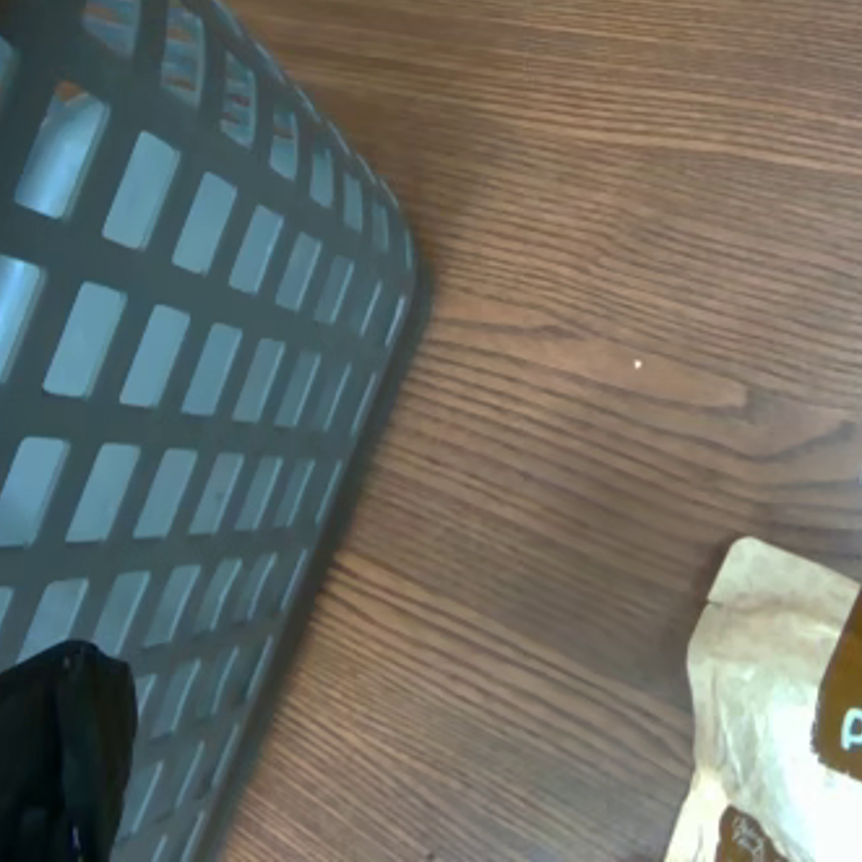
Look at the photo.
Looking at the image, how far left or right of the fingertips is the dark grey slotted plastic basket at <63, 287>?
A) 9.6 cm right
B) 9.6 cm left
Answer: B)
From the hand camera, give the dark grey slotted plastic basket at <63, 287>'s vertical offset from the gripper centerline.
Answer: 1.5 cm up
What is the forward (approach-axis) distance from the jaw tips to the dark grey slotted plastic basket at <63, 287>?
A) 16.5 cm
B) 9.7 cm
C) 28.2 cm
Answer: B)
